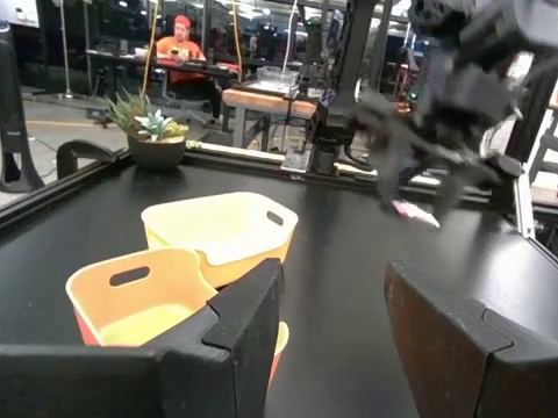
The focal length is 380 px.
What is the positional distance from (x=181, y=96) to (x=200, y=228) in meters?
3.354

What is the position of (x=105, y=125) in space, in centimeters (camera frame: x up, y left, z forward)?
(68.6, 142.9, 318.1)

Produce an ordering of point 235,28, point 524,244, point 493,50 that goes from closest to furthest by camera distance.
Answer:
point 493,50 → point 524,244 → point 235,28

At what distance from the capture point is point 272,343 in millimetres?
91

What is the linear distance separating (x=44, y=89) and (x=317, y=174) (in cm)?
402.7

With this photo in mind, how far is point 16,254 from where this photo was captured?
397 mm

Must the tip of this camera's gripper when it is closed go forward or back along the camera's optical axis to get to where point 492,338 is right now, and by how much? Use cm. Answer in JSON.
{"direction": "back", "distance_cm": 4.8}

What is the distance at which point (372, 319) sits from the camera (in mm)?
361

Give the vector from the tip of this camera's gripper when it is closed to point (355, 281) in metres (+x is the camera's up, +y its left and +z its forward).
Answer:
(-0.062, -0.070, 0.312)

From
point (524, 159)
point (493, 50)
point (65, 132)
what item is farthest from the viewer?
point (65, 132)

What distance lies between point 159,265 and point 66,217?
0.226 metres

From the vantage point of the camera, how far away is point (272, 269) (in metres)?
0.094

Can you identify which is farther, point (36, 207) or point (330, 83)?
point (330, 83)

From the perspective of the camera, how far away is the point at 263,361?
80 millimetres

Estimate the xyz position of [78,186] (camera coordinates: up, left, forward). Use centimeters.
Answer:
(3.3, 28.9, 55.8)

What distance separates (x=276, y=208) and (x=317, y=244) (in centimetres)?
7.4

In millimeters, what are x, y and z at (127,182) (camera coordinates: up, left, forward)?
(42, 241, 613)

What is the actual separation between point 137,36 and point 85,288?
3799 mm

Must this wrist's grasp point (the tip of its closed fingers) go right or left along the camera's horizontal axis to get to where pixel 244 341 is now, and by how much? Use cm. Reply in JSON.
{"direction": "left", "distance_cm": 2.2}

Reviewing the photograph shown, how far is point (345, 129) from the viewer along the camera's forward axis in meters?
0.705

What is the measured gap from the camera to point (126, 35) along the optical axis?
352.5cm

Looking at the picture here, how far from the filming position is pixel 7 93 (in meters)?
2.041

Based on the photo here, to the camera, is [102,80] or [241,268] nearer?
[241,268]

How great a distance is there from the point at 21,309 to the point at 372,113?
361 mm

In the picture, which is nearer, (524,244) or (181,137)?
(524,244)

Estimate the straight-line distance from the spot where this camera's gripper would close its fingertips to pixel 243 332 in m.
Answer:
0.050

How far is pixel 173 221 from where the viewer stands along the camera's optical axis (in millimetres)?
432
